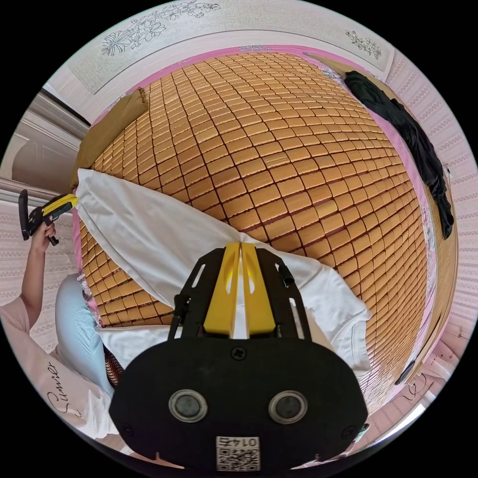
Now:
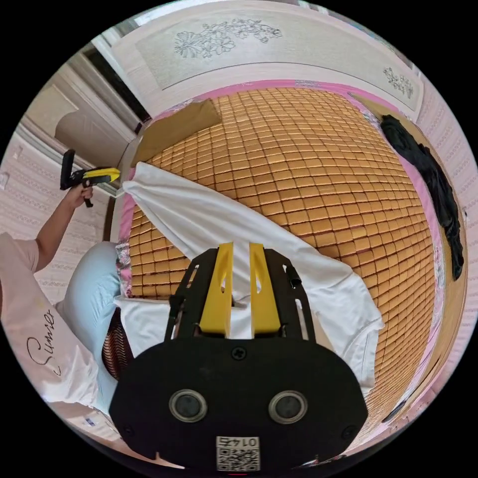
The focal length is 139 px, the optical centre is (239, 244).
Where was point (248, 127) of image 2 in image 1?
[177, 106]
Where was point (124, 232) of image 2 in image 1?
[79, 262]
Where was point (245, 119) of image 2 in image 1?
[174, 98]
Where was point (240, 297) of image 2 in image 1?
hidden
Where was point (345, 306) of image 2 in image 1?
[319, 305]
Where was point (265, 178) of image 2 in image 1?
[194, 163]
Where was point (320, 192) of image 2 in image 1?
[267, 165]
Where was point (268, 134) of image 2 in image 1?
[199, 107]
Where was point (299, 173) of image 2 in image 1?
[238, 146]
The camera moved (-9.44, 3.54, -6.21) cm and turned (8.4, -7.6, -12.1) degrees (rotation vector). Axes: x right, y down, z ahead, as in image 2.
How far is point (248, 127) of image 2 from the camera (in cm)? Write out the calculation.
Match in image 1: (177, 106)
Lens distortion: too large to triangulate
Depth ~ 39.8 cm
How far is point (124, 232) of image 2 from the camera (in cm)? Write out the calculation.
Match in image 1: (79, 262)
Lens distortion: too large to triangulate
Depth ~ 40.8 cm
